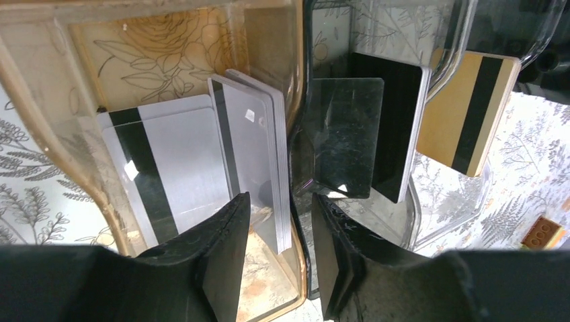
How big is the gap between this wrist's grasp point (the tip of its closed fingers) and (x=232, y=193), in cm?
4.1

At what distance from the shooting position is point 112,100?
133mm

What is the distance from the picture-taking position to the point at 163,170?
0.16 m

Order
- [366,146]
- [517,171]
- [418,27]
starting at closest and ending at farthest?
[366,146] → [418,27] → [517,171]

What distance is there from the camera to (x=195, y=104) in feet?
0.49

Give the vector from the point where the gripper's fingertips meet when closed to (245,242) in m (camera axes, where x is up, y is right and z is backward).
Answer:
(-0.015, -0.016, 0.025)

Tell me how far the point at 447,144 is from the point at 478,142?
21mm

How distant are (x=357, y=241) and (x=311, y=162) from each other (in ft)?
0.34

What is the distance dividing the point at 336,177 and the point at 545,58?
13.8 cm

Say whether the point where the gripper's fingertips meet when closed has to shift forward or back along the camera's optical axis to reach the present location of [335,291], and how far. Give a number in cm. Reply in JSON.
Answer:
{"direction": "back", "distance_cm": 6.8}

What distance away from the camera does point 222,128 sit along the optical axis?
0.510ft

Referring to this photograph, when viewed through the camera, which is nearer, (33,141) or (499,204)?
(33,141)

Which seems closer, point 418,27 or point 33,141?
point 33,141

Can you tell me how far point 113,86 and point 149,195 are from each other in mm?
60

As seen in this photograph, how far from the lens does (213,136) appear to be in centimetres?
16.3

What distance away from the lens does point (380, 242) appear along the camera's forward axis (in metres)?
0.08

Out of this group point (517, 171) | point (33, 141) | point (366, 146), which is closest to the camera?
point (33, 141)

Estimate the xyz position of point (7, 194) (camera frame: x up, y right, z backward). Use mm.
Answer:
(-14, -129, -132)

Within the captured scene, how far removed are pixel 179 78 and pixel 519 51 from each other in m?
0.20

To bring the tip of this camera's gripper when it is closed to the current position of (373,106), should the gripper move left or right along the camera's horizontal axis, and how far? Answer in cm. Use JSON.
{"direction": "right", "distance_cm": 5.1}

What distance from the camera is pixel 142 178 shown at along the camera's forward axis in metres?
0.15

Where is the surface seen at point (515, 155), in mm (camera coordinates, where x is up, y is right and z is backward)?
(10, 292, -365)

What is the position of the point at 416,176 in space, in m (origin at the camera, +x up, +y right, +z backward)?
(-0.012, 0.126, -0.280)

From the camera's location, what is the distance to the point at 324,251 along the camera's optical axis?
0.330ft

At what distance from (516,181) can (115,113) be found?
0.49m

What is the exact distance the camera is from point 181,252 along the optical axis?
0.236 ft
